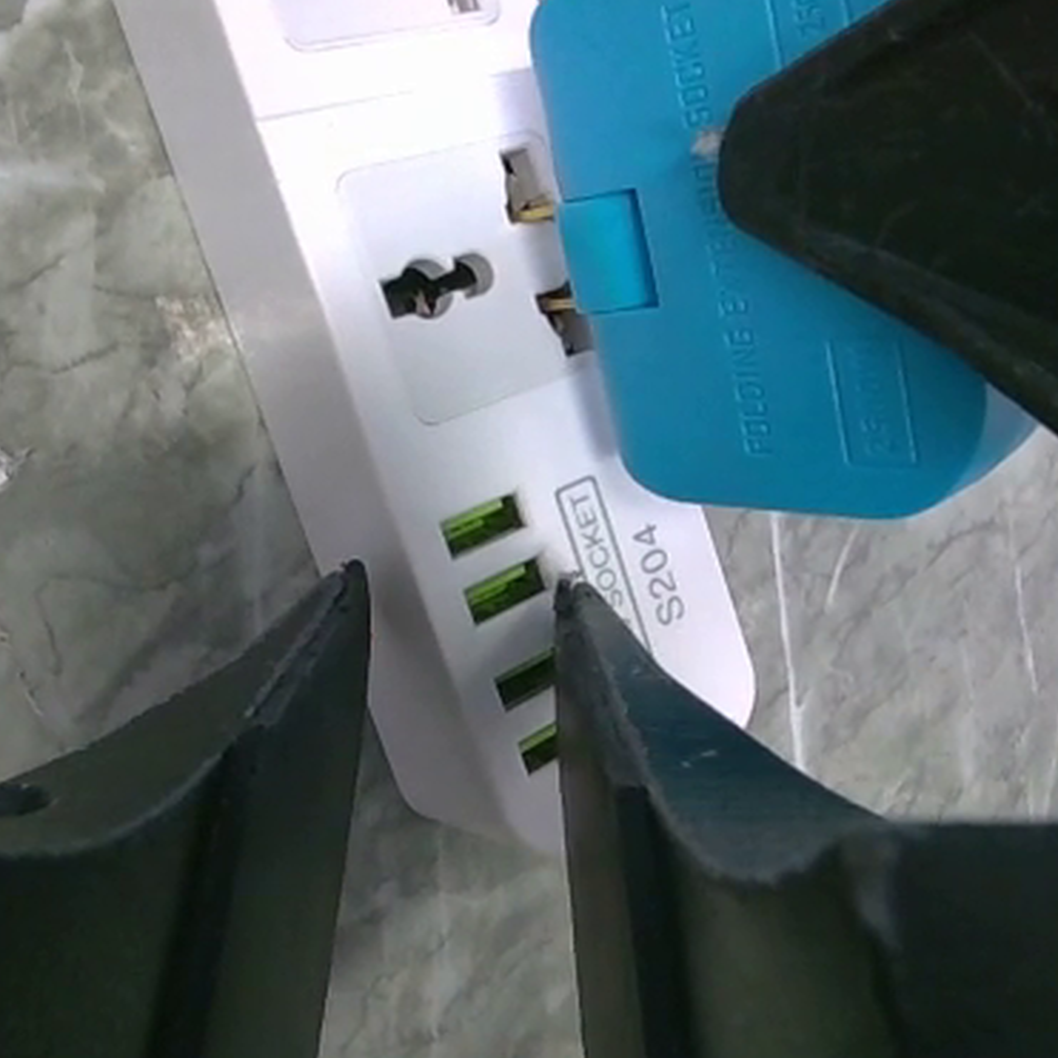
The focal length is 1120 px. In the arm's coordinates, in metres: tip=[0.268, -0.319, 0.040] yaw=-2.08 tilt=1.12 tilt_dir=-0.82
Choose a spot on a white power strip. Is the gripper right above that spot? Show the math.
White power strip: pixel (340, 84)
Spot straight below the gripper: (459, 601)
Error right in the picture ≈ -0.023 m
Error up in the picture ≈ 0.065 m
Picture right, in the arm's axes = (cos(yaw), sin(yaw)) = (cos(-2.08), sin(-2.08)) = (-0.487, -0.873)
Picture up, in the arm's axes = (-sin(yaw), cos(yaw)) = (0.873, -0.487)
Move = error right × picture right + error up × picture up = -0.023 × (-0.487, -0.873) + 0.065 × (0.873, -0.487) = (0.068, -0.012) m
Target = tip + move = (0.268, -0.319) + (0.068, -0.012) = (0.336, -0.331) m
Distance to move = √(0.068² + (-0.012)²) = 0.069 m
Lined up (within 0.02 m)? 0.069 ≥ 0.02, so no
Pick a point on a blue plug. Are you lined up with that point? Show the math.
Blue plug: pixel (765, 392)
Spot straight below the gripper: (459, 601)
Error right in the picture ≈ 0.012 m
Error up in the picture ≈ 0.023 m
Picture right, in the arm's axes = (cos(yaw), sin(yaw)) = (cos(-2.08), sin(-2.08)) = (-0.487, -0.873)
Picture up, in the arm's axes = (-sin(yaw), cos(yaw)) = (0.873, -0.487)
Move = error right × picture right + error up × picture up = 0.012 × (-0.487, -0.873) + 0.023 × (0.873, -0.487) = (0.014, -0.022) m
Target = tip + move = (0.268, -0.319) + (0.014, -0.022) = (0.282, -0.341) m
Distance to move = √(0.014² + (-0.022)²) = 0.026 m
Lined up (within 0.02 m)? 0.026 ≥ 0.02, so no
